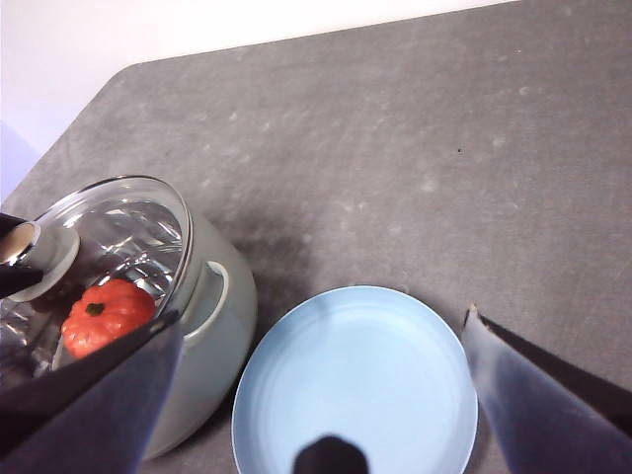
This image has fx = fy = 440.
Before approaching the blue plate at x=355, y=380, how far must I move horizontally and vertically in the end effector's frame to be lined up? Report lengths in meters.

In the gripper frame, pointing the fingers straight at the blue plate at x=355, y=380 calls for a shift of 0.027 metres to the right and 0.182 metres down.

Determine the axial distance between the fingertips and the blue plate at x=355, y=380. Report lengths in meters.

About 0.196 metres along the axis.

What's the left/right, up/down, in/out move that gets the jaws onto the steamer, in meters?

About 0.081 metres to the left, 0.108 metres down and 0.164 metres forward.

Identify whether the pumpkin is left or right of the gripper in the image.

Should be left.

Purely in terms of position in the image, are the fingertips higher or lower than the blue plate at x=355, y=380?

In the image, the fingertips appear higher than the blue plate at x=355, y=380.

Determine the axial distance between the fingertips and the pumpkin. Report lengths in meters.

0.218 metres or so.

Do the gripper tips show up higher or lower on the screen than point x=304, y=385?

The gripper tips are higher in the image.

